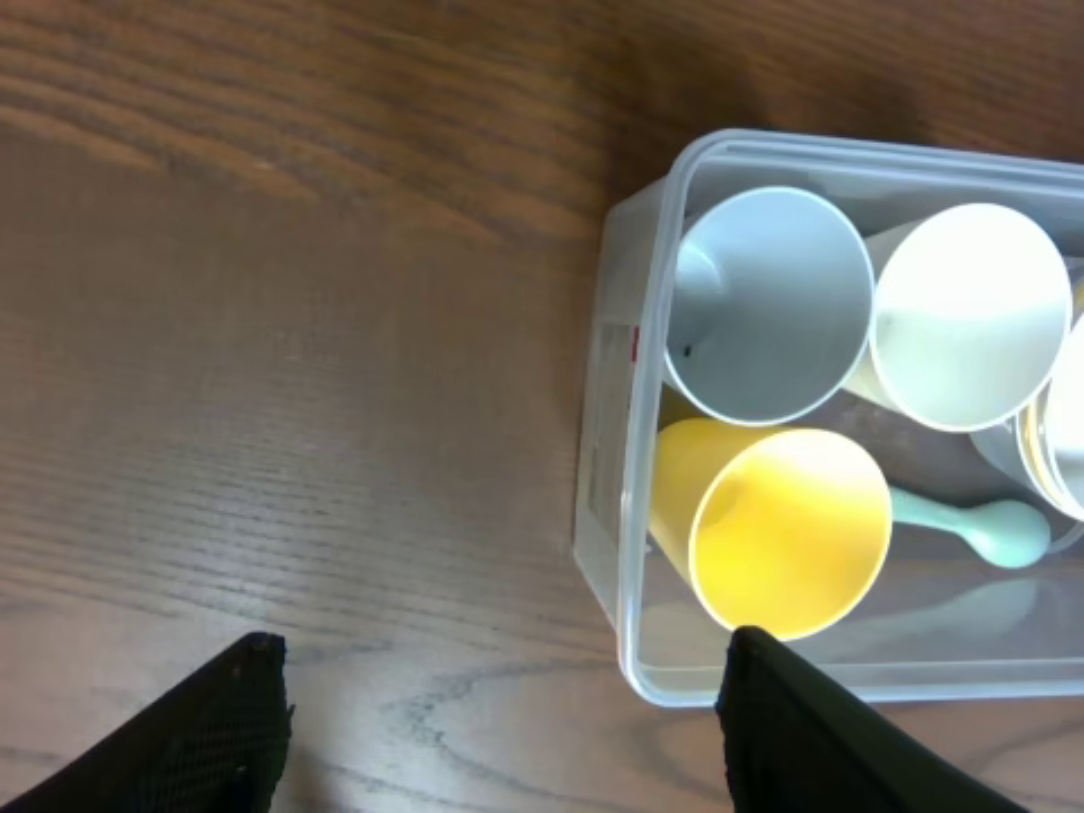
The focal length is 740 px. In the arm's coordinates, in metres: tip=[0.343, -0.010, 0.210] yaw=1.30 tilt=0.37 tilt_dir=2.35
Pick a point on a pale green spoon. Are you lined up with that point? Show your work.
Pale green spoon: at (1003, 529)
Where the gripper would land: (388, 415)
Gap right in the image ≈ 0.301 m
Gap up in the image ≈ -0.062 m
Image right, in the arm's axes = (cos(yaw), sin(yaw)) = (cos(1.30), sin(1.30)) = (0.267, 0.964)
Image up, in the arm's axes = (-sin(yaw), cos(yaw)) = (-0.964, 0.267)
Move = gap right × image right + gap up × image up = 0.301 × (0.267, 0.964) + (-0.062) × (-0.964, 0.267) = (0.140, 0.274) m
Goal = tip + move = (0.343, -0.010) + (0.140, 0.274) = (0.483, 0.264) m
Length of the move = √(0.140² + 0.274²) = 0.308 m
Lined up (within 0.02 m)? 0.308 ≥ 0.02, so no
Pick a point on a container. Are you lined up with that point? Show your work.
Container: at (1082, 624)
Where the gripper would land: (388, 415)
Gap right in the image ≈ 0.324 m
Gap up in the image ≈ -0.102 m
Image right, in the arm's axes = (cos(yaw), sin(yaw)) = (cos(1.30), sin(1.30)) = (0.267, 0.964)
Image up, in the arm's axes = (-sin(yaw), cos(yaw)) = (-0.964, 0.267)
Move = gap right × image right + gap up × image up = 0.324 × (0.267, 0.964) + (-0.102) × (-0.964, 0.267) = (0.185, 0.285) m
Goal = tip + move = (0.343, -0.010) + (0.185, 0.285) = (0.528, 0.275) m
Length of the move = √(0.185² + 0.285²) = 0.340 m
Lined up (within 0.02 m)? 0.340 ≥ 0.02, so no
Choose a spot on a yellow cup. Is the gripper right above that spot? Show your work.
Yellow cup: at (771, 495)
Where the gripper would land: (388, 415)
Gap right in the image ≈ 0.153 m
Gap up in the image ≈ -0.030 m
Image right, in the arm's axes = (cos(yaw), sin(yaw)) = (cos(1.30), sin(1.30)) = (0.267, 0.964)
Image up, in the arm's axes = (-sin(yaw), cos(yaw)) = (-0.964, 0.267)
Move = gap right × image right + gap up × image up = 0.153 × (0.267, 0.964) + (-0.030) × (-0.964, 0.267) = (0.070, 0.139) m
Goal = tip + move = (0.343, -0.010) + (0.070, 0.139) = (0.413, 0.129) m
Length of the move = √(0.070² + 0.139²) = 0.156 m
Lined up (within 0.02 m)? 0.156 ≥ 0.02, so no
